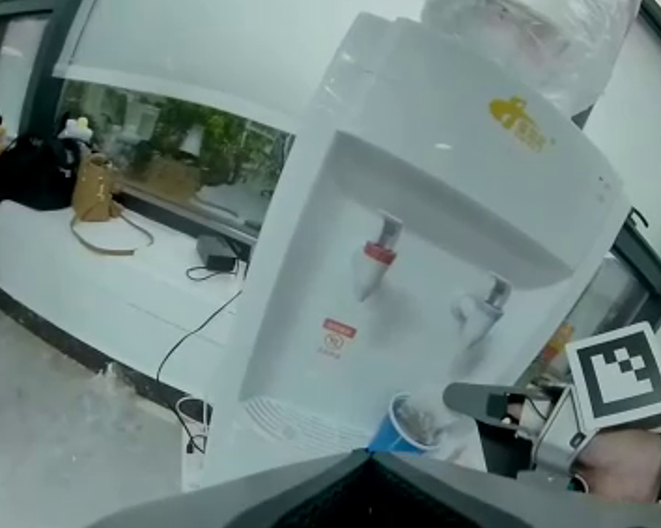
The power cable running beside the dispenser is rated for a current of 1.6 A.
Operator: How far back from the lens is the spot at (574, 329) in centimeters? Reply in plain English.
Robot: The depth is 89.3 cm.
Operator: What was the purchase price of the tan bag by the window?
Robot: The photo cannot show that.
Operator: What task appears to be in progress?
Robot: Getting water from a dispenser.
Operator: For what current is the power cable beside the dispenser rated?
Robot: The power cable is rated for a current of 1.6 A.
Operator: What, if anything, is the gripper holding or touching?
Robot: Apparently a blue cup.
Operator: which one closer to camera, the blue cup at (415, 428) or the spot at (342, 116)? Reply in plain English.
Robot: The spot at (342, 116) is closest.
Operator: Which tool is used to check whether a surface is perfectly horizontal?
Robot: A spirit level.
